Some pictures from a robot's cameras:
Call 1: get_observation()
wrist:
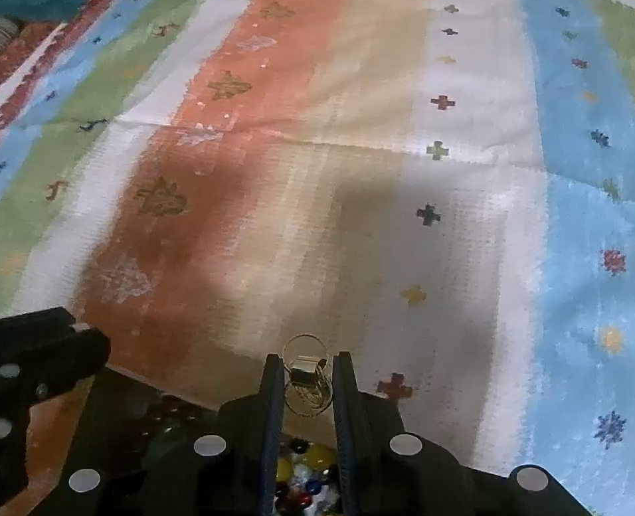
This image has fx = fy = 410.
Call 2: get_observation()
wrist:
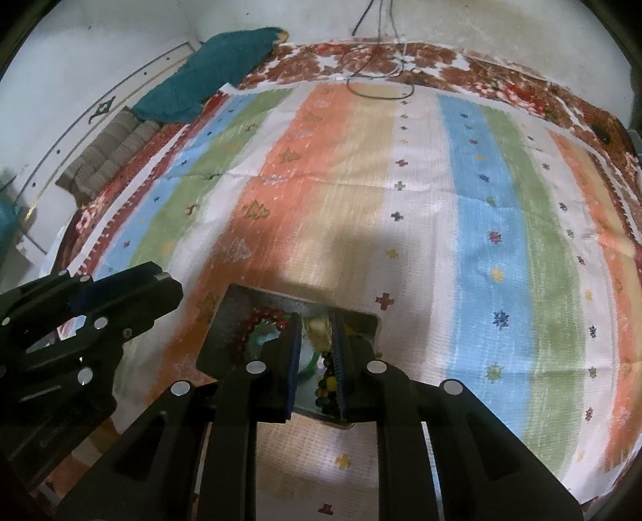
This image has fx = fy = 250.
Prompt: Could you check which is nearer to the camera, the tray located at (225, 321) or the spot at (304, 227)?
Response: the tray located at (225, 321)

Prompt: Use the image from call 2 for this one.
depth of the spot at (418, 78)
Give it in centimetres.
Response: 52.3 centimeters

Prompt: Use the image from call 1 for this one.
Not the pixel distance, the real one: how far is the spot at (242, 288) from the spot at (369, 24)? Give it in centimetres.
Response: 29.9 centimeters

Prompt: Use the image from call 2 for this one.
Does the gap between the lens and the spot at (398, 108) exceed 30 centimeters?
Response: yes

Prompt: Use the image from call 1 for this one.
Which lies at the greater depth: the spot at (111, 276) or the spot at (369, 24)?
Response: the spot at (369, 24)

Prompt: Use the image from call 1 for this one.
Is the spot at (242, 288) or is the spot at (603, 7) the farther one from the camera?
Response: the spot at (603, 7)

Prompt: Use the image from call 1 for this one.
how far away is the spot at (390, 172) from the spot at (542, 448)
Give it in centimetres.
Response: 20.6 centimeters

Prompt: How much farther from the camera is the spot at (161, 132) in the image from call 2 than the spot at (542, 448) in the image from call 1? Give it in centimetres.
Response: 41.3 centimeters

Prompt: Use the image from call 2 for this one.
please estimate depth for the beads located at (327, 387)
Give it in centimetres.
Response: 21.0 centimeters

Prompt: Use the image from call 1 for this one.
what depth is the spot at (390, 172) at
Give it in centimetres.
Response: 28.2 centimeters

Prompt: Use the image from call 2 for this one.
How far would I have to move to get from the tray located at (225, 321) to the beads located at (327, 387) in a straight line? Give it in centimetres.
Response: 11.4 centimeters

